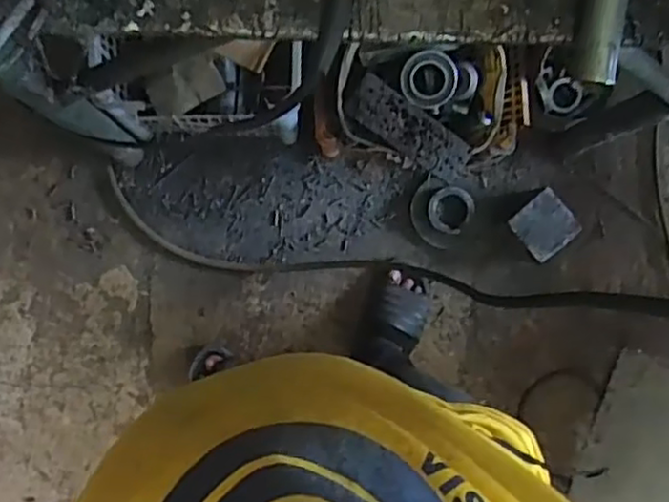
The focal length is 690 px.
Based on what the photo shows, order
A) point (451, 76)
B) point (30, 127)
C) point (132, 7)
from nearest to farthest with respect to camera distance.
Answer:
point (132, 7) < point (451, 76) < point (30, 127)

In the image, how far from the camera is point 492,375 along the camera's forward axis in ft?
4.16

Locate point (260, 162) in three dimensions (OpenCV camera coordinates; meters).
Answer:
(-0.134, -0.159, 1.236)

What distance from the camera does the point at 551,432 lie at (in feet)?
4.13

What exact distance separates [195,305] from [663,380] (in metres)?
0.81

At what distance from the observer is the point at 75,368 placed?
1235mm

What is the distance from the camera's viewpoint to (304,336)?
49.63 inches

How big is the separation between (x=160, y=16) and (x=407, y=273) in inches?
35.18

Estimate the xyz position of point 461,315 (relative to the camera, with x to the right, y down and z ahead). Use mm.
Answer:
(235, 119, 1264)

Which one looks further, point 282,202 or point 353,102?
point 282,202

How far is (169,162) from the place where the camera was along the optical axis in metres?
1.22

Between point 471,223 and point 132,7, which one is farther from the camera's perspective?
point 471,223

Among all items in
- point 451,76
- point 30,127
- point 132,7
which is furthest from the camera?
point 30,127

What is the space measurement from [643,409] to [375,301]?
1.606 feet

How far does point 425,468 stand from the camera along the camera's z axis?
0.944 ft

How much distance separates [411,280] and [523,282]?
20.0 centimetres

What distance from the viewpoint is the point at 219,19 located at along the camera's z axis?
14.91 inches

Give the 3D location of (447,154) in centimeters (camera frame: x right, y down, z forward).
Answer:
(17.6, -15.2, 107.1)

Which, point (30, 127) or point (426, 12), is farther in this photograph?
point (30, 127)

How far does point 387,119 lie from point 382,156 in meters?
0.18

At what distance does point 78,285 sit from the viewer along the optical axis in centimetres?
123.0

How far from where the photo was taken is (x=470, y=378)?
4.139 feet

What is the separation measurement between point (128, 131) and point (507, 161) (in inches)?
25.83
